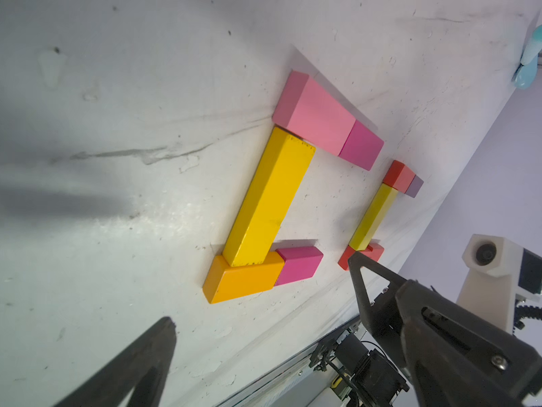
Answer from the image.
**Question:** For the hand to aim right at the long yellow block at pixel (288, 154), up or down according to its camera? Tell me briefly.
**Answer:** Needs to go up.

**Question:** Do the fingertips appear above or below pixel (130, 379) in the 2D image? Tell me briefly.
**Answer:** In the 2D image, the fingertips are above pixel (130, 379).

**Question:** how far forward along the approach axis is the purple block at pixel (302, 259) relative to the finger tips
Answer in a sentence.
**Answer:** The purple block at pixel (302, 259) is 105 mm ahead.

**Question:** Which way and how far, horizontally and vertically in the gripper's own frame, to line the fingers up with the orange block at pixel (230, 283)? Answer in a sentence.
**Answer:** The alignment correction needed for the orange block at pixel (230, 283) in the tool frame is 42 mm left and 32 mm down.

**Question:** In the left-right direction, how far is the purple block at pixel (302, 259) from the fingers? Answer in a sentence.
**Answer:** I'd say 10 mm right.

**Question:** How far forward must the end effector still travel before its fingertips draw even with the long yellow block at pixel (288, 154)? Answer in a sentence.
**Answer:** I'd say 74 mm.

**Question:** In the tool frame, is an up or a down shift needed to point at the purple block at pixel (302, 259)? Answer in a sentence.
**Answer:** For pointing at the purple block at pixel (302, 259), the required vertical shift in the gripper frame is down.

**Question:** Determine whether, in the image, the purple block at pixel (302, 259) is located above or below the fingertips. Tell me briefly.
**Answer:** In the image, the purple block at pixel (302, 259) is above the fingertips.

